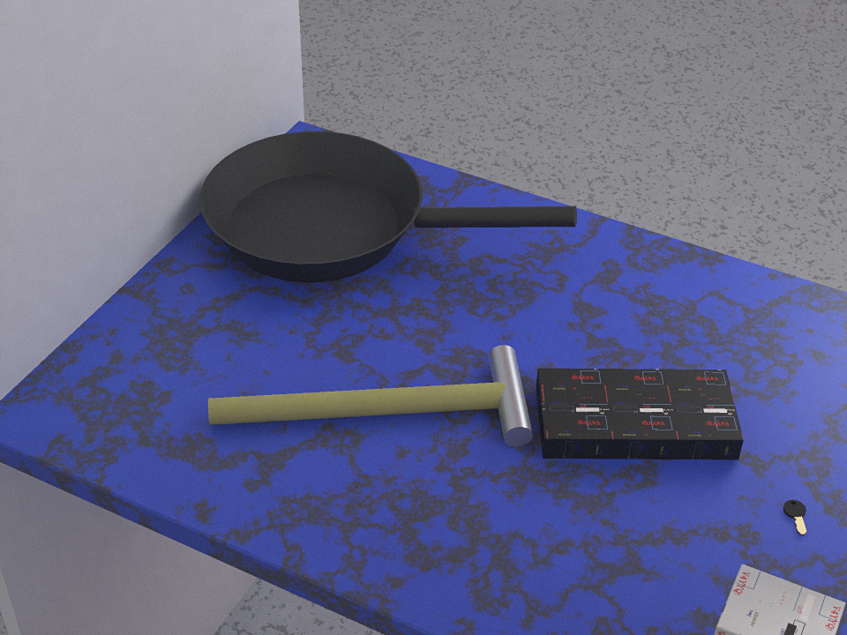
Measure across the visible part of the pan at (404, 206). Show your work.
True span ≈ 39.9 cm
Edge pixels: (200, 206), (575, 206)
Apparent span = 575 − 200 = 375 px
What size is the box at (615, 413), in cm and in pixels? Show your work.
True span ≈ 18.3 cm
Edge pixels: (538, 413), (736, 414)
Apparent span = √((736 − 538)² + (414 − 413)²) = 198 px
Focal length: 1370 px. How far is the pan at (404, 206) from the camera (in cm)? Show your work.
Distance from the camera = focal length × true span ÷ apparent span = 1370 × 39.9 ÷ 375 = 145.8 cm
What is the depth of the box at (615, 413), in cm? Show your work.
Distance from the camera = focal length × true span ÷ apparent span = 1370 × 18.3 ÷ 198 = 126.6 cm
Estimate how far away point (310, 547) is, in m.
1.172
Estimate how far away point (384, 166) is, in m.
1.544
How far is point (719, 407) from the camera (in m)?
1.267
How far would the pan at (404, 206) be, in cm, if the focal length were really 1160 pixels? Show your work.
Distance from the camera = focal length × true span ÷ apparent span = 1160 × 39.9 ÷ 375 = 123.4 cm
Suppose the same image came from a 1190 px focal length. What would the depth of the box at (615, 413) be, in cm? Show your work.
Distance from the camera = focal length × true span ÷ apparent span = 1190 × 18.3 ÷ 198 = 110.0 cm
